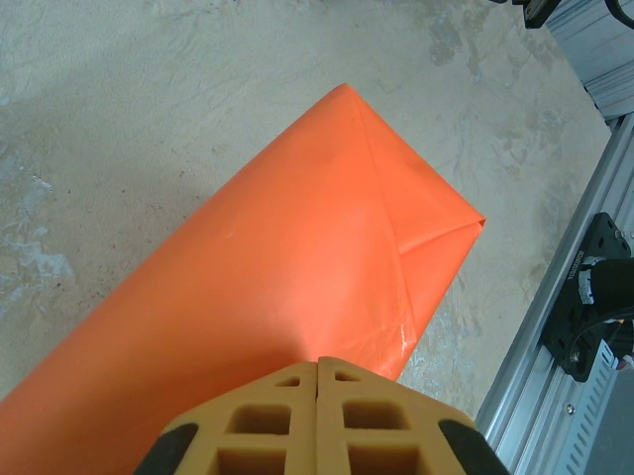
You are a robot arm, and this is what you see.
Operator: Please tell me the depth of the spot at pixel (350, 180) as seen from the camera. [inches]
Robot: 4.2 inches
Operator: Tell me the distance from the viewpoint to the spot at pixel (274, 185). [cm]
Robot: 9.8 centimetres
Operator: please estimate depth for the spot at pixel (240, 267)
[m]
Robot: 0.089 metres
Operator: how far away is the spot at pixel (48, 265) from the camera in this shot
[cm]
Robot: 19.9 centimetres
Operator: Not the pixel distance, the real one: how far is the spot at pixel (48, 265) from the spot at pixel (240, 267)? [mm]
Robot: 164 millimetres
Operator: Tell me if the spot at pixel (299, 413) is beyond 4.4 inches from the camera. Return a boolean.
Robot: False
